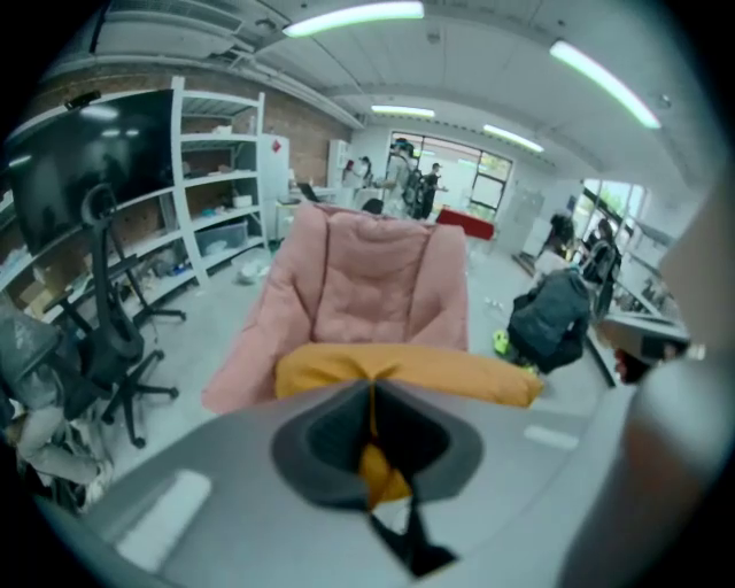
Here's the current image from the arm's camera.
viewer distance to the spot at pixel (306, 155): 2.92 m
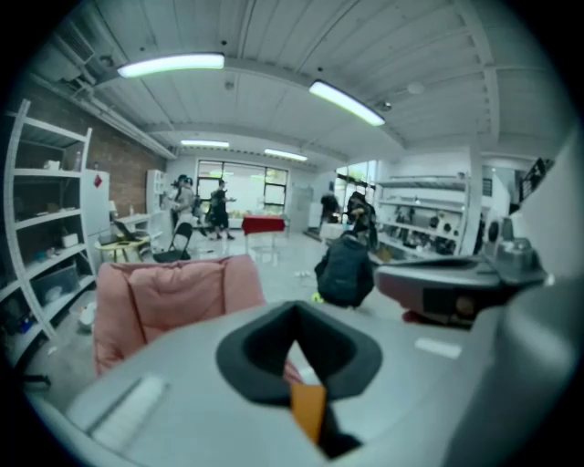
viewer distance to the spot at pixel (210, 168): 4.23 m
